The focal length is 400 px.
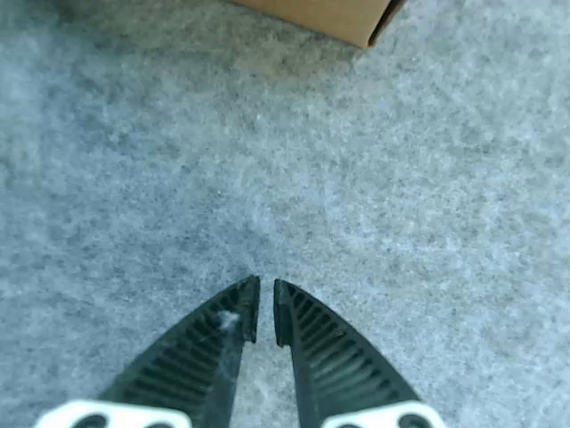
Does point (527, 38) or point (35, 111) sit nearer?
point (35, 111)

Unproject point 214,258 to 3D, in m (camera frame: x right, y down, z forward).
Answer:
(-0.027, 0.014, 0.132)

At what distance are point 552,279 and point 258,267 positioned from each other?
10.5 cm

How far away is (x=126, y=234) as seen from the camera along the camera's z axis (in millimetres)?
129

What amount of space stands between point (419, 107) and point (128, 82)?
10.1 cm

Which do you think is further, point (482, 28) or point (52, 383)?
point (482, 28)

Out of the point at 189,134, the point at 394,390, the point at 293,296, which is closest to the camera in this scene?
the point at 394,390

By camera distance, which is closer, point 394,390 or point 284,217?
point 394,390

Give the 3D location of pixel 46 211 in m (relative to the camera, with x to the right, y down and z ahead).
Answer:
(-0.079, -0.001, 0.128)

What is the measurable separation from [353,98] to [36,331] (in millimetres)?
127

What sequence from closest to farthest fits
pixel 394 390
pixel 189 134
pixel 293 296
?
1. pixel 394 390
2. pixel 293 296
3. pixel 189 134

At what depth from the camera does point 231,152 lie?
0.136m

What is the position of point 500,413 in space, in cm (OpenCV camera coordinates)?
(7.0, 6.8, 13.8)

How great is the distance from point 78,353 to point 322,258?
0.082 meters

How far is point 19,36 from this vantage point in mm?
133

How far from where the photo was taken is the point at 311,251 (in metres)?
0.135

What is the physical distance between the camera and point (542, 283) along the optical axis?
0.144 metres

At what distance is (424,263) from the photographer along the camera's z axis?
0.459 feet

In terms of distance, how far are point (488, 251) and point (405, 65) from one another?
0.239 feet

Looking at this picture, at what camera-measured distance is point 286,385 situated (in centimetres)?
12.9

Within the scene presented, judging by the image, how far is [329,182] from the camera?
0.138 meters

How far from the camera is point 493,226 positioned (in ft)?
0.472

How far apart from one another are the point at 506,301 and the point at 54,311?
0.491 feet
